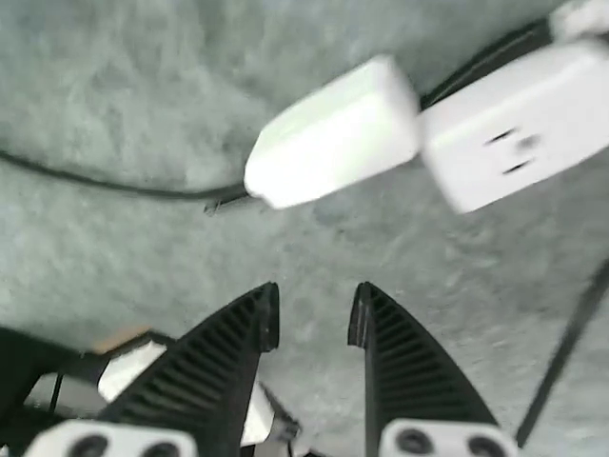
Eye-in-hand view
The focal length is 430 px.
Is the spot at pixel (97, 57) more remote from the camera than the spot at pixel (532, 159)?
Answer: yes
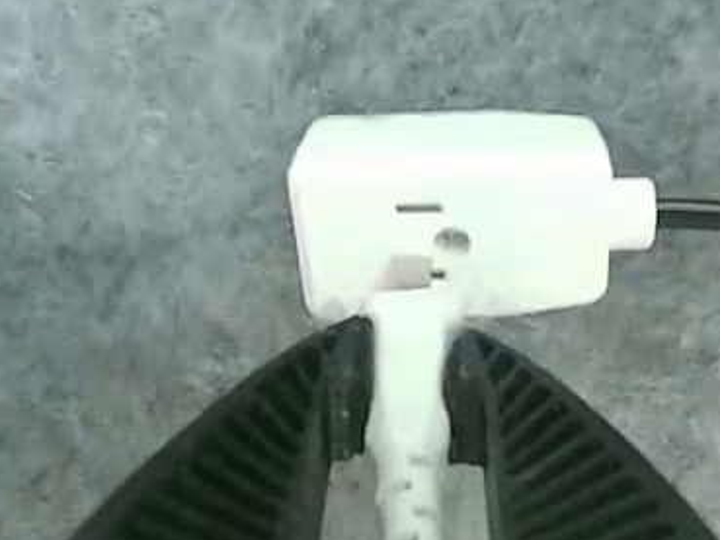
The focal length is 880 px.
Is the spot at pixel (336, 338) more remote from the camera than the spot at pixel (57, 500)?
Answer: no
